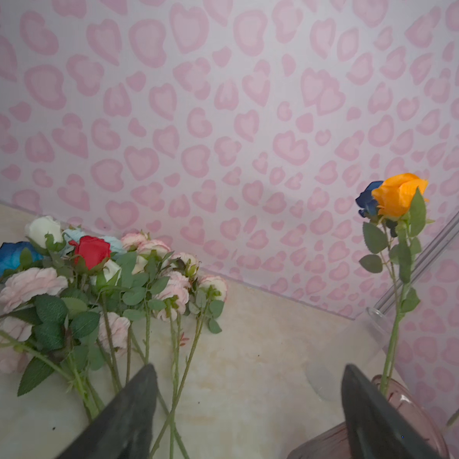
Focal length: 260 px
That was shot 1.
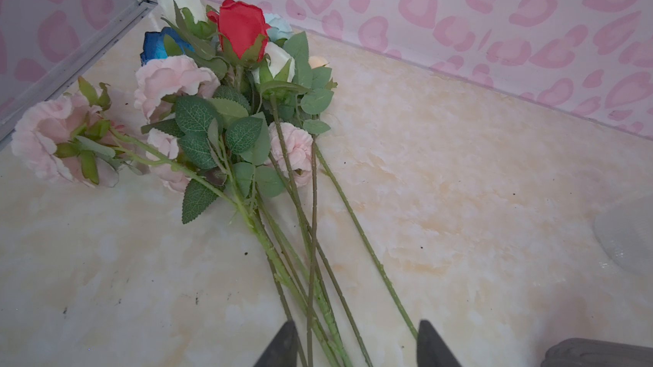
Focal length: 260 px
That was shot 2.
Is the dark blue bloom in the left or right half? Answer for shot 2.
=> Left.
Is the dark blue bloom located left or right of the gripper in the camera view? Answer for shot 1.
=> Right.
